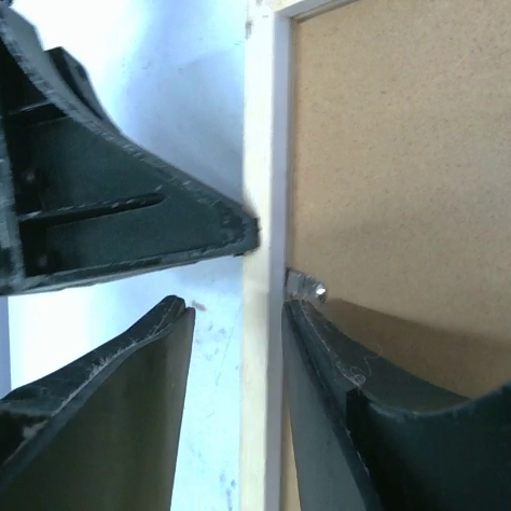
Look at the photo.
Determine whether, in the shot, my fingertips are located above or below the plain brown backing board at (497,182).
below
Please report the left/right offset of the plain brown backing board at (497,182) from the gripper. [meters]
right: 0.065
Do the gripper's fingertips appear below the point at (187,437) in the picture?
no
